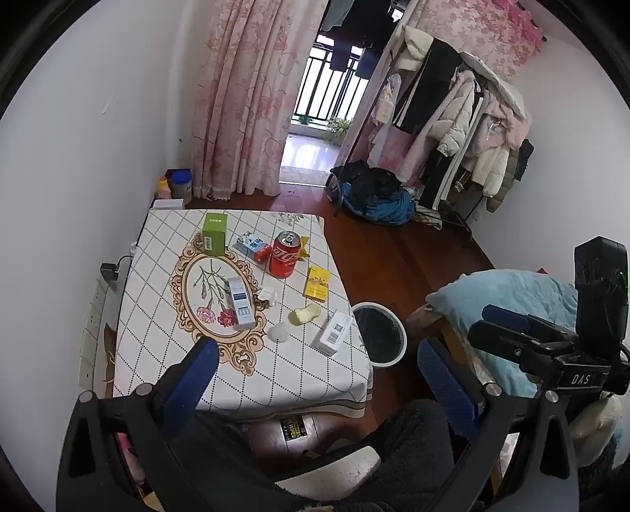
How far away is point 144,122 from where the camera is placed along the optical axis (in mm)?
743

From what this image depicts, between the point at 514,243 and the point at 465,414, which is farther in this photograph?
the point at 514,243

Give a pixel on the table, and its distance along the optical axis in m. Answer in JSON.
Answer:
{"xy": [315, 378], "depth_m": 0.456}

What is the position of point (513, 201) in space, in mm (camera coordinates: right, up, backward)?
(1747, 591, -1562)

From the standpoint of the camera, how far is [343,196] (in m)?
1.571

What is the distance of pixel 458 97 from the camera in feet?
3.272

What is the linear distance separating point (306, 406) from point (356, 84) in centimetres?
323.5

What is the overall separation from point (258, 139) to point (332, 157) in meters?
1.317

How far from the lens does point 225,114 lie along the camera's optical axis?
40.22 inches

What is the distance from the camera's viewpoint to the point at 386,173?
5.153ft

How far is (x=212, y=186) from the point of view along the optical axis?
1361 millimetres

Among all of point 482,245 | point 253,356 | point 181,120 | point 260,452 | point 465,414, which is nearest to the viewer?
point 465,414

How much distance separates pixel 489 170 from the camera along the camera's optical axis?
51.85 inches

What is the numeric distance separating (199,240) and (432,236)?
1839mm

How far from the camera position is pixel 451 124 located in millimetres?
1084

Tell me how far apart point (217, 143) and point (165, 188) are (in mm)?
383

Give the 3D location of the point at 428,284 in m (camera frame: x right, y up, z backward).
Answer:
(0.722, -0.105, -1.449)

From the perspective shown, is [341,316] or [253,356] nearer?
[253,356]
